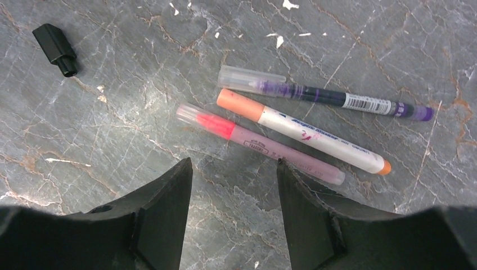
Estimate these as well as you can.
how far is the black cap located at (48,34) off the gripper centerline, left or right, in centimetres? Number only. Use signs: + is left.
12.1
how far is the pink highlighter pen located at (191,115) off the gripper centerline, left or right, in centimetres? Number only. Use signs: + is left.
2.8
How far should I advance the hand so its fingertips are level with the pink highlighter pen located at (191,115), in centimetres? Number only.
2.8
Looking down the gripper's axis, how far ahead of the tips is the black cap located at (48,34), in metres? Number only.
0.068
